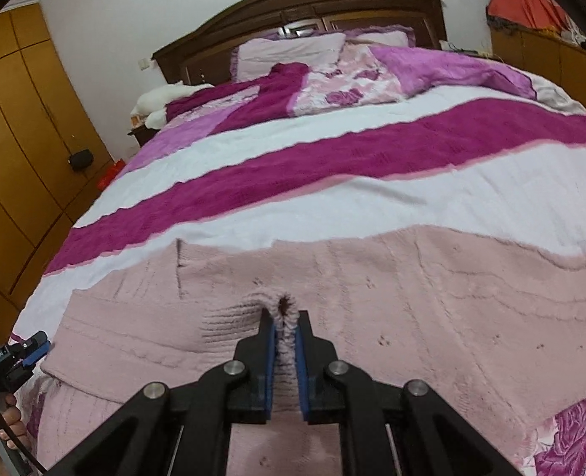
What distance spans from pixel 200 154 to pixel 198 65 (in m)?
1.289

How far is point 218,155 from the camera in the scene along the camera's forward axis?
0.527 metres

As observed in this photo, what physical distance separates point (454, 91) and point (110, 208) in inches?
34.06

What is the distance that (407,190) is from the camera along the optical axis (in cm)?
26.0

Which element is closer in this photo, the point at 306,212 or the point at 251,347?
the point at 251,347

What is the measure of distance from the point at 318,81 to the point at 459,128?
512mm

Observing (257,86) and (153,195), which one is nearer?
(153,195)

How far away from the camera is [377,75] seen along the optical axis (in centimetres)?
56.0

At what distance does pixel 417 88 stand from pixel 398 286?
48.9 centimetres

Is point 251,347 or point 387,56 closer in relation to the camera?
point 251,347

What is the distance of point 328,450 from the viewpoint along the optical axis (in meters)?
0.116

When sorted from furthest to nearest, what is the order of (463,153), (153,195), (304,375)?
(153,195), (463,153), (304,375)

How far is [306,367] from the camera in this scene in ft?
0.252

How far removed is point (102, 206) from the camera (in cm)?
60.7

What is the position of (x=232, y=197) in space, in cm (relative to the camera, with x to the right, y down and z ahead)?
(-8.6, -5.8, 35.6)

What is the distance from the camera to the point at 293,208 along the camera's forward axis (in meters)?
0.300

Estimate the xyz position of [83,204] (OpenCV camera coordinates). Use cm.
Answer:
(-166.9, -29.4, 155.7)

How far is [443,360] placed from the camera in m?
0.139

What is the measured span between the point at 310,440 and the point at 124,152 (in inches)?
99.56

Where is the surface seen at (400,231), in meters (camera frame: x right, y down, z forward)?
(0.097, -0.007, 0.217)

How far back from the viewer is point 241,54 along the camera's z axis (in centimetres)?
127.1

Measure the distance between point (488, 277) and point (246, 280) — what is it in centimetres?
21.5

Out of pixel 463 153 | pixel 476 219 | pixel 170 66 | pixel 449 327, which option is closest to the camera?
pixel 449 327
